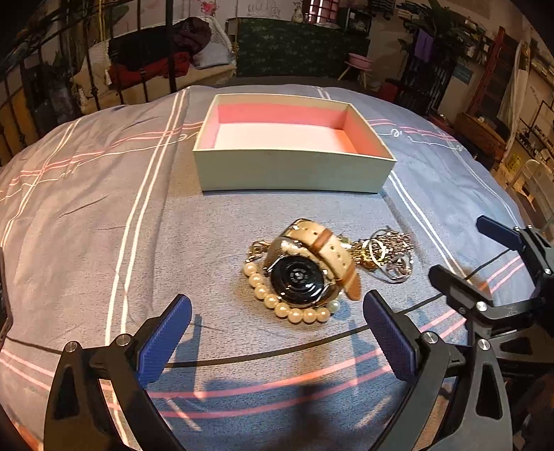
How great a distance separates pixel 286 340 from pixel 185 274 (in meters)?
0.087

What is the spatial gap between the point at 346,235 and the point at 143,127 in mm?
375

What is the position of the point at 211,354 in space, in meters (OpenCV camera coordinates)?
(-0.041, 0.080, 0.114)

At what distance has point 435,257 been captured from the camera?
180 mm

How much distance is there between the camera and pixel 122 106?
38.7 centimetres

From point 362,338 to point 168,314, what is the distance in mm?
124

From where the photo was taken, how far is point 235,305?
139 millimetres

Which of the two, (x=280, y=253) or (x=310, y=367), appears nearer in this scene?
(x=310, y=367)

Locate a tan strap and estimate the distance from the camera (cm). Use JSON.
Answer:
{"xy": [333, 257], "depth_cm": 11.1}

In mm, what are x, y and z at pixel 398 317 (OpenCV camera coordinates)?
(52, 39, 77)

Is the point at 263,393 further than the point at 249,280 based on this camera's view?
No

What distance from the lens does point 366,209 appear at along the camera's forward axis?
0.215 metres

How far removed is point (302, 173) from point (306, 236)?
0.351ft

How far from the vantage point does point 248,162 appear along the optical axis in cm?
18.9

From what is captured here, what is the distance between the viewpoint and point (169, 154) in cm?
26.1

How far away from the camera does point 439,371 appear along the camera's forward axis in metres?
0.042

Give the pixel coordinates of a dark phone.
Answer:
[0,295]

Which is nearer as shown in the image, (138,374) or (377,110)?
(138,374)

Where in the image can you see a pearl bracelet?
[285, 311]

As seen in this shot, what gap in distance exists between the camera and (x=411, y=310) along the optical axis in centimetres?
14.3
